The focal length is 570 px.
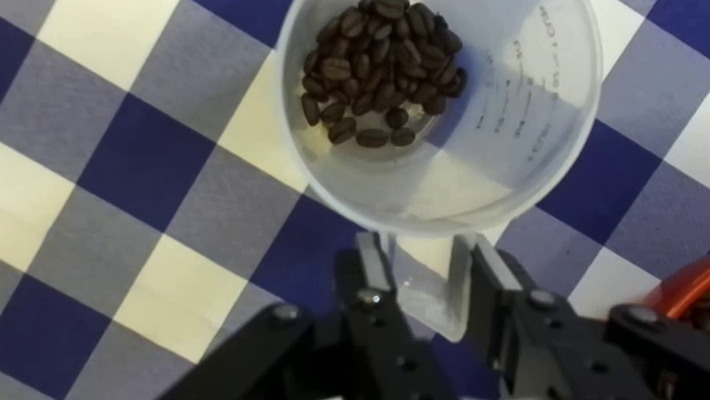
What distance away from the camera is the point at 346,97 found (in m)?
0.221

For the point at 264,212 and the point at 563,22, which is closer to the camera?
the point at 563,22

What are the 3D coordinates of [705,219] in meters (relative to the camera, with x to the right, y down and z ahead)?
(0.148, 0.008, 0.252)

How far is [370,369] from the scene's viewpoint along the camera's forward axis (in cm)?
10.1

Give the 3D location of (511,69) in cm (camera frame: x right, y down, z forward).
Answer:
(5.4, -4.5, 20.2)

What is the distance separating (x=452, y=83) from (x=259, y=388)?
0.516 feet

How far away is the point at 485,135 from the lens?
0.707 ft

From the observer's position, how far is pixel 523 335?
11.6 centimetres

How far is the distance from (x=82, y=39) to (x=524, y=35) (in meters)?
0.164

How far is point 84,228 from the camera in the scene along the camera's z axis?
8.82 inches

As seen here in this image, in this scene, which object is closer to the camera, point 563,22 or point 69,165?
point 563,22

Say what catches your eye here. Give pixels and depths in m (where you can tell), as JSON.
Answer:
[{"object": "bowl", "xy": [677, 288], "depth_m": 0.199}, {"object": "cup", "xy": [523, 93], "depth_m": 0.197}, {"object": "side handle", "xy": [438, 309]}]

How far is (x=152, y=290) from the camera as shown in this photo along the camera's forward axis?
22.9 centimetres

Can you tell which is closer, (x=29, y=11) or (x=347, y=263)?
(x=347, y=263)

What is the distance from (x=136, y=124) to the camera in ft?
0.729

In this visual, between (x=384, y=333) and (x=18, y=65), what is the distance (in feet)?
0.620

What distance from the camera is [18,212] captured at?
8.68 inches

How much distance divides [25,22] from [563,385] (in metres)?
0.224
